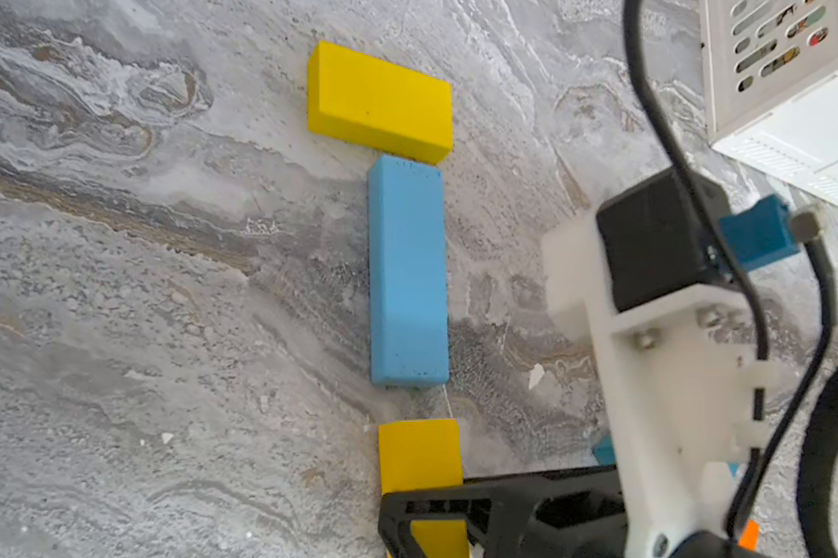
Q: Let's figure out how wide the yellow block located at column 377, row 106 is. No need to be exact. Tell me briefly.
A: Roughly 0.03 metres.
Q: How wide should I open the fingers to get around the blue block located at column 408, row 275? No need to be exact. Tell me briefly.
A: About 0.03 metres, judging by the image.
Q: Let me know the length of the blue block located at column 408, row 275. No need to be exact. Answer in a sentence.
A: It's 0.09 metres long.
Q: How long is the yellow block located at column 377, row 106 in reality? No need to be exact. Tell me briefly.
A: 0.06 metres or so.
